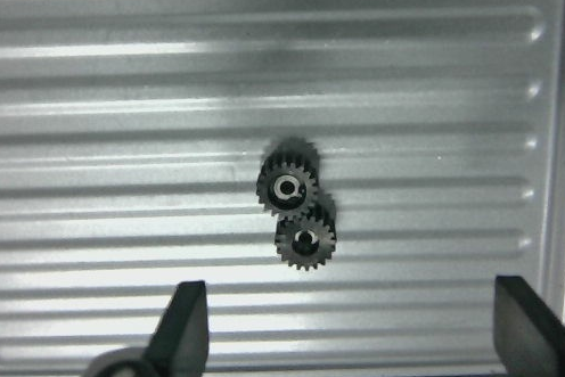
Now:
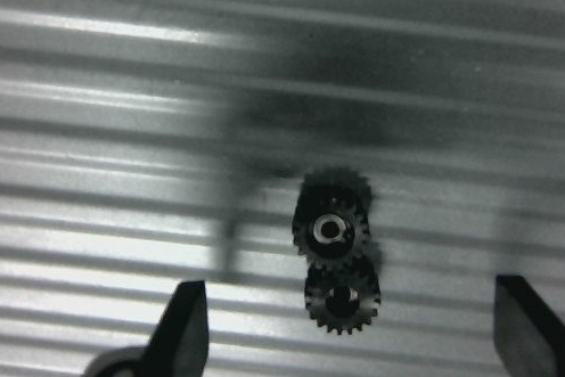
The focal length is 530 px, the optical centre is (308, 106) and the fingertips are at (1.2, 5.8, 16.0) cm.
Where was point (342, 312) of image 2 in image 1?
[306, 251]
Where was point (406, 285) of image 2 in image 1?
[359, 224]
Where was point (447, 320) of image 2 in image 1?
[396, 249]
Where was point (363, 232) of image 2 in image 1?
[313, 185]
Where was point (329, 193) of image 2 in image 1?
[282, 158]
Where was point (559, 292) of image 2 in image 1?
[485, 212]
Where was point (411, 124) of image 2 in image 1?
[342, 95]
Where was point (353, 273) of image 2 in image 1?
[310, 219]
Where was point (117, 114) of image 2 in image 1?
[102, 119]
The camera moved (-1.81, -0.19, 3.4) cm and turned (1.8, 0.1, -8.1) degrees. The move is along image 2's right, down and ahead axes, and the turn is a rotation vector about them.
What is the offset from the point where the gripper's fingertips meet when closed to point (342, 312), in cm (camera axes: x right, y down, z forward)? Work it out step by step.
In image 1: (306, 251)
Lens distortion: small
With the camera's turn undone = (306, 251) rotated by (-1.8, -0.1, 8.1) degrees = (283, 267)
Shift in x = 283 - 342 = -59 px
Pixels from centre = 283 - 308 = -25 px
Depth = (focal length × move right - pixels from centre × move ahead) / shift = (530 × (-1.81) - (-25) × 3.4) / (-59) = (-959.3 - (-85)) / (-59) = -874.3 / (-59) = 14.8 cm
Right of the camera = (x - centre x) × depth / focal length = (342 - 308) × 14.8 / 530 = 0.9 cm
Down from the camera = (y - centre y) × depth / focal length = (312 - 106) × 14.8 / 530 = 5.8 cm
Offset = (right, down, depth) - fingertips = (0.9, 5.8, 14.8) - (1.2, 5.8, 16.0) = (-0.3, 0.0, -1.2) cm
Between the fingers? yes
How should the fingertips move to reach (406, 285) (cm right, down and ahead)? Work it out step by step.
In image 1: (359, 224)
Lens distortion: small
With the camera's turn undone = (359, 224) rotated by (-1.8, -0.1, 8.1) degrees = (340, 248)
Shift in x = 340 - 406 = -66 px
Pixels from centre = 340 - 308 = 32 px
Depth = (focal length × move right - pixels from centre × move ahead) / shift = (530 × (-1.81) - 32 × 3.4) / (-66) = (-959.3 - 108.8) / (-66) = -1068.1 / (-66) = 16.2 cm
Right of the camera = (x - centre x) × depth / focal length = (406 - 308) × 16.2 / 530 = 3.0 cm
Down from the camera = (y - centre y) × depth / focal length = (285 - 106) × 16.2 / 530 = 5.5 cm
Offset = (right, down, depth) - fingertips = (3.0, 5.5, 16.2) - (1.2, 5.8, 16.0) = (1.8, -0.3, 0.2) cm
Between the fingers? yes
